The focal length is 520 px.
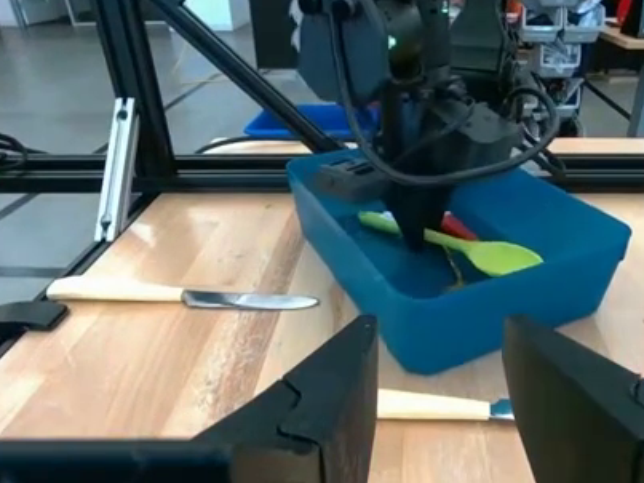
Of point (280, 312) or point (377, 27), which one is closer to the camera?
point (377, 27)

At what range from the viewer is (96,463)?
0.036 meters

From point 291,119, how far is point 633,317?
1.226ft

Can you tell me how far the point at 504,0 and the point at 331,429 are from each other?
488mm

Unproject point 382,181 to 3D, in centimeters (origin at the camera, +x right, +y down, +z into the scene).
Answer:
(4.7, -4.5, 38.3)

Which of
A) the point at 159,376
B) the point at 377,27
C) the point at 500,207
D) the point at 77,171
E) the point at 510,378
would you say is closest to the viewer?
the point at 510,378

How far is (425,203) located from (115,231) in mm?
307

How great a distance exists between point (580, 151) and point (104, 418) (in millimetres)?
558

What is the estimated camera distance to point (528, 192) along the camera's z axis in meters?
0.413

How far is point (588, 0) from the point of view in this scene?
5.462 feet

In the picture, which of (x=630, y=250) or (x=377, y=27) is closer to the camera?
(x=377, y=27)

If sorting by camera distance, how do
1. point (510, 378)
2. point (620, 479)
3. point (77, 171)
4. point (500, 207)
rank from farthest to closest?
point (77, 171), point (500, 207), point (510, 378), point (620, 479)

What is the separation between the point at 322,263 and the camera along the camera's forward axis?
17.77 inches

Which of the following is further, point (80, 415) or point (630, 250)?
point (630, 250)

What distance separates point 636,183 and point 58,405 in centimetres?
55.7

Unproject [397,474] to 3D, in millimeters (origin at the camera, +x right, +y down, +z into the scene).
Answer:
(40, 123, 268)

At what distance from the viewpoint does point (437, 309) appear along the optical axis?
293 millimetres

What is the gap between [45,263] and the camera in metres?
2.170

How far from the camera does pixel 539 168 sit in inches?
21.48

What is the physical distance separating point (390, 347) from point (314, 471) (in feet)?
0.952

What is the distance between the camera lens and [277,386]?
2.86 inches

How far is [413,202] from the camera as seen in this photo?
39.7cm

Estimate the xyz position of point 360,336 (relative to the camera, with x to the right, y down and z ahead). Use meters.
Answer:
(0.007, 0.017, 0.090)
